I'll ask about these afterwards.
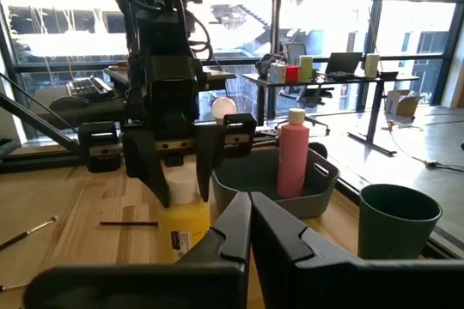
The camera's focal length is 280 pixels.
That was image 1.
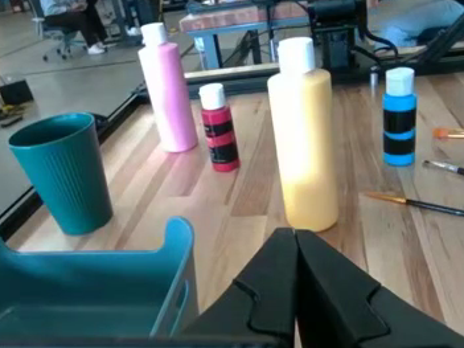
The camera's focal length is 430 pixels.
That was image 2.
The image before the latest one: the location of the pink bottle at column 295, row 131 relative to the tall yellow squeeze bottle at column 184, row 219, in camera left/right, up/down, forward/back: 15 centimeters right, 9 centimeters up and 23 centimeters forward
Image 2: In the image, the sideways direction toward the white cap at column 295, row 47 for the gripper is right.
